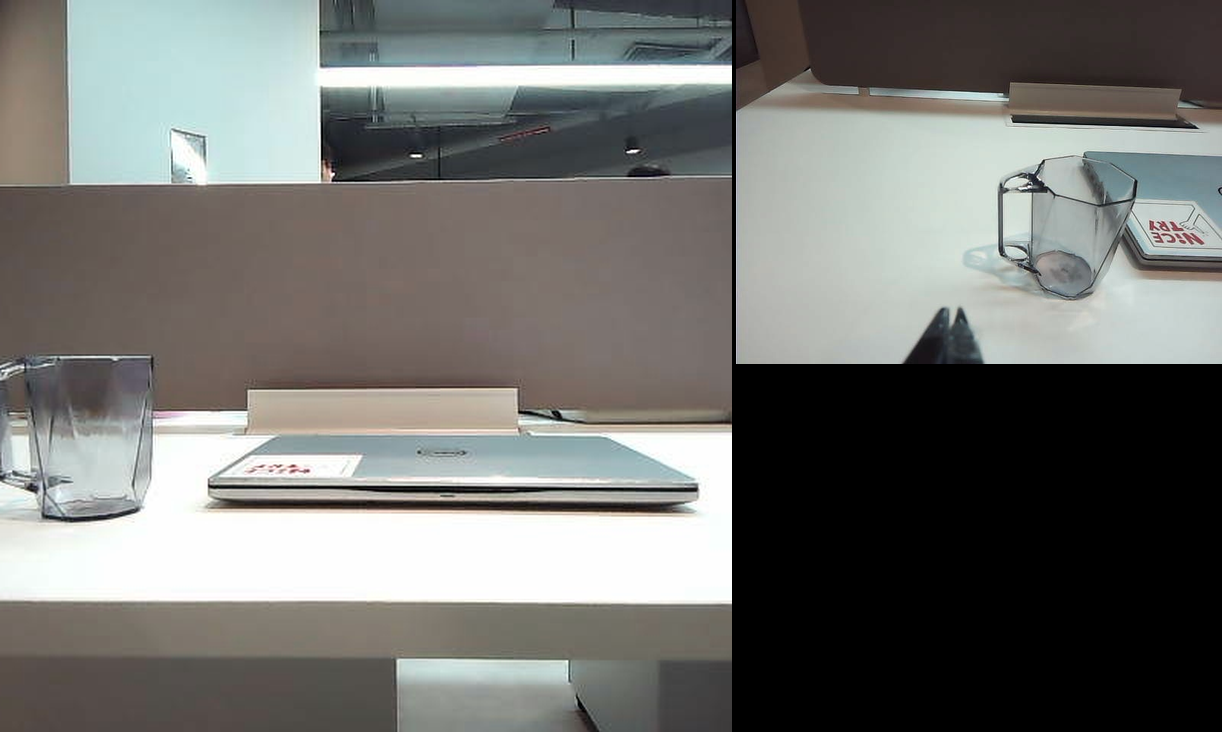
1. Is the cup at 1074,223 left or right of the robot hand?
Right.
2. depth from camera for the cup at 1074,223
Give it in centimeters.
Around 25.6 centimetres.
